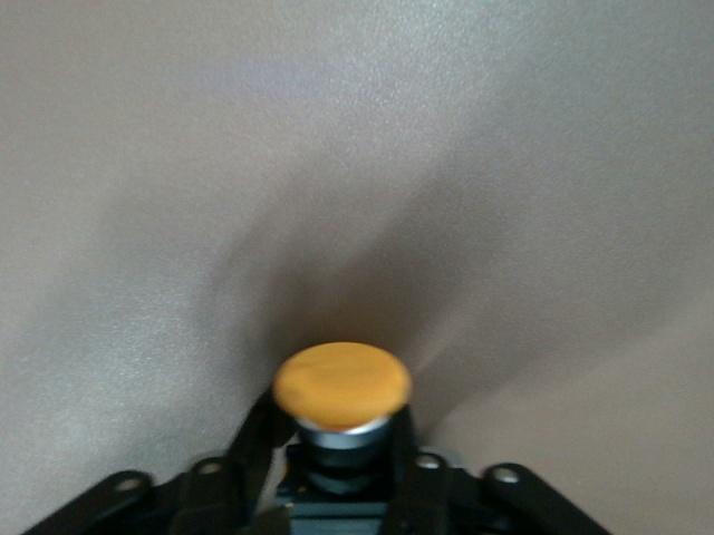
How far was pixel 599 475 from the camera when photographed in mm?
163

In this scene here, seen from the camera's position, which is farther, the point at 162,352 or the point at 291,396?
the point at 162,352

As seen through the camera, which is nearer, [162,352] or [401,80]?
[401,80]

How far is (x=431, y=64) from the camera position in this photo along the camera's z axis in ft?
0.411

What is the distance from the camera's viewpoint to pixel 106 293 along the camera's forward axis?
0.143 meters

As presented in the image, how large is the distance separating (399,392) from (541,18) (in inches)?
4.59

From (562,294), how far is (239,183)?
11.2cm

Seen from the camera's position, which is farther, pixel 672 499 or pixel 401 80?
pixel 672 499

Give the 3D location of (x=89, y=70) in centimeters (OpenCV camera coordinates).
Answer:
(-7.9, -5.8, 12.5)

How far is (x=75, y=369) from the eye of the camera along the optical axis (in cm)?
15.0

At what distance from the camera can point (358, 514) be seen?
0.409 feet

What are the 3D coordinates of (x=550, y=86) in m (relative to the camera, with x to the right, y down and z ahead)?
(0.057, -0.054, 0.127)

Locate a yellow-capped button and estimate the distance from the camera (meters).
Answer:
[341, 385], 0.129 meters

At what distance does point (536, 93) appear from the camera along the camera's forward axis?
0.127 m

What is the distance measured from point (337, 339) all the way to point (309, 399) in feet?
0.088

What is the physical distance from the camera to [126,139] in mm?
130

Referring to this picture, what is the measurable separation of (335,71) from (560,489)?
0.558 ft

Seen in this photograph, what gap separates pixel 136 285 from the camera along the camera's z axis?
14.2cm
